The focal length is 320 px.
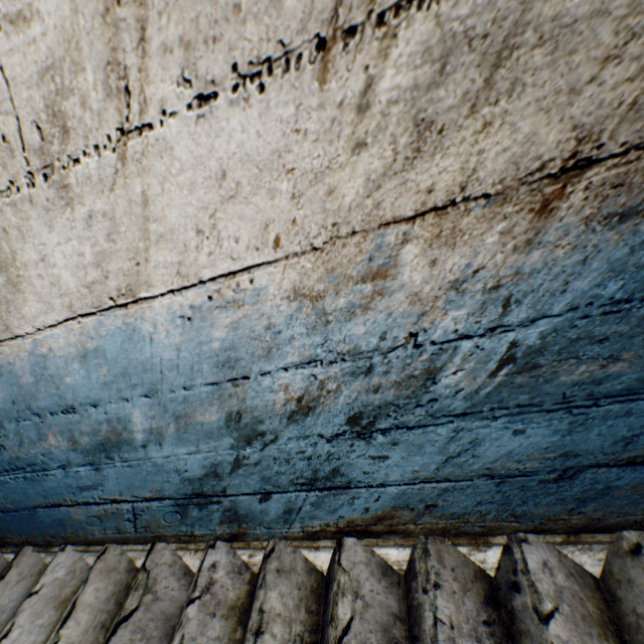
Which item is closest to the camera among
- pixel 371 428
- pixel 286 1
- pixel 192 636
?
pixel 286 1

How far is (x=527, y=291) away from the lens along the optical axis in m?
0.60

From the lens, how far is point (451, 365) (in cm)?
72

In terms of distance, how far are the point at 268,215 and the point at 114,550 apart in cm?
189

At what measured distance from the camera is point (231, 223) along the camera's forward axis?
59cm

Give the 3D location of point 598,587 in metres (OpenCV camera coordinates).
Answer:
(0.86, 0.82, 1.00)

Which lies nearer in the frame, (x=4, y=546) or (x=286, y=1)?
(x=286, y=1)

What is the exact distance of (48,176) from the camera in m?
0.58

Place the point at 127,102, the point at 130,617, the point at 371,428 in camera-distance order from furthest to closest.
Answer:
the point at 130,617 → the point at 371,428 → the point at 127,102

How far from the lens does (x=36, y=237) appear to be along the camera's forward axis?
66 centimetres

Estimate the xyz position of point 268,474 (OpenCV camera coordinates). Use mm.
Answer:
(-178, 505, 1066)

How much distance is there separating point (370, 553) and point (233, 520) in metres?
0.55

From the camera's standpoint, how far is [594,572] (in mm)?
1025

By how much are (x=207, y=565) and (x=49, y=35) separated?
1.69m

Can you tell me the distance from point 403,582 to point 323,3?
1.59 meters

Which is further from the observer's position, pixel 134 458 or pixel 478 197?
pixel 134 458

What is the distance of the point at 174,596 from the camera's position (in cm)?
138

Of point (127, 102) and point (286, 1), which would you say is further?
point (127, 102)

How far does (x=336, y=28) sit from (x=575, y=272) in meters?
0.54

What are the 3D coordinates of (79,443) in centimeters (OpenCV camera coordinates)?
(-82, 41, 110)

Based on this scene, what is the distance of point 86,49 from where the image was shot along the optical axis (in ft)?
1.54

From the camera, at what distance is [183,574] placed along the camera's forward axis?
144 cm

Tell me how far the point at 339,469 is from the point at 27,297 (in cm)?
94
